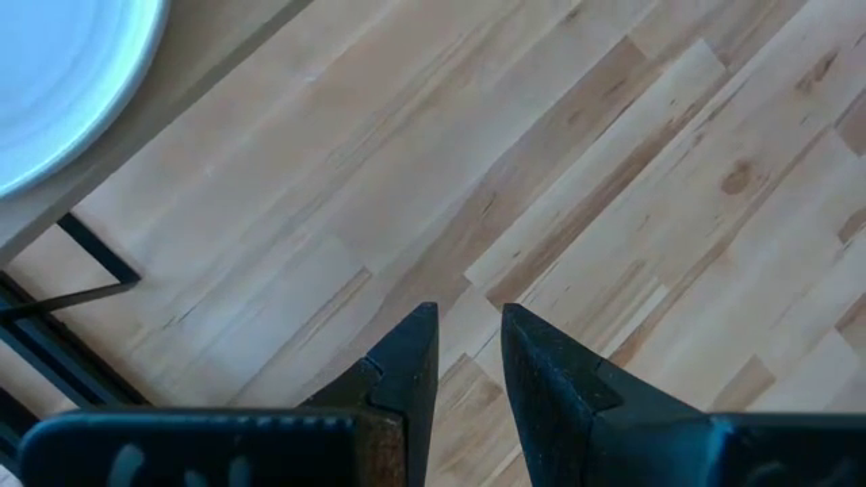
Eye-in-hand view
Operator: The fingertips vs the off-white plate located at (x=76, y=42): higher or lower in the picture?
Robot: lower
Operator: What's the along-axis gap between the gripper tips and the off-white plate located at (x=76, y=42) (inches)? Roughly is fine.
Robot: 3 in
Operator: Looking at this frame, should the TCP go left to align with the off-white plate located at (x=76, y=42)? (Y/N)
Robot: Y
